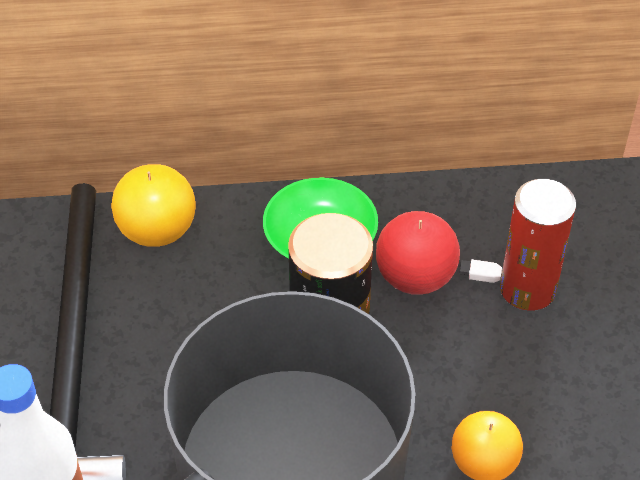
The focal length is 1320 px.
Is the spot at pixel x=319, y=212 farther from the camera than the spot at pixel x=183, y=428, or is it the other way around?
The spot at pixel x=319, y=212
Which one is closer to the lens, the spot at pixel x=261, y=191 or the spot at pixel x=463, y=438, in this image?
The spot at pixel x=463, y=438
What is the Euclidean distance between the spot at pixel x=4, y=157 and the can near x=332, y=259?
0.72 m
Of the two, the spot at pixel x=4, y=157 and the spot at pixel x=497, y=415, which one is farther back?
The spot at pixel x=4, y=157
What's the distance to the plug near x=481, y=270 from the camera position?
1.26 m
I want to know how far the can near x=332, y=259 is from the camera.
1.14 m
From the camera, how far is the spot at pixel x=248, y=137?
1.72 m
Please determine how far apart the plug near x=481, y=270 and the spot at pixel x=261, y=191 are.
0.24 m
